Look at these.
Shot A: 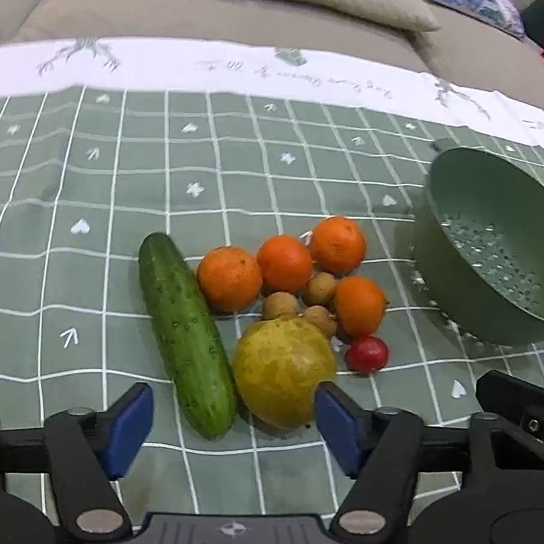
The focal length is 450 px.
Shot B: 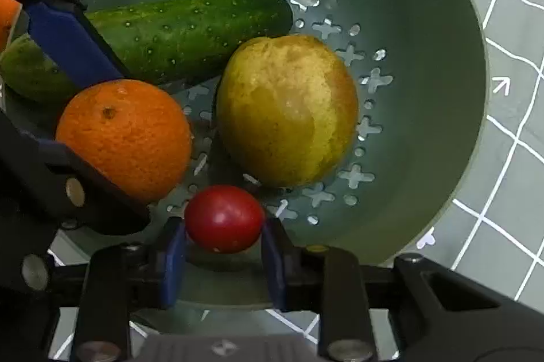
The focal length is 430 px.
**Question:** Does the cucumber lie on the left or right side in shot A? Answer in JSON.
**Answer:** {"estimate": "left"}

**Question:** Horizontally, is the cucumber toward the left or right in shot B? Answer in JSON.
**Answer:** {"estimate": "left"}

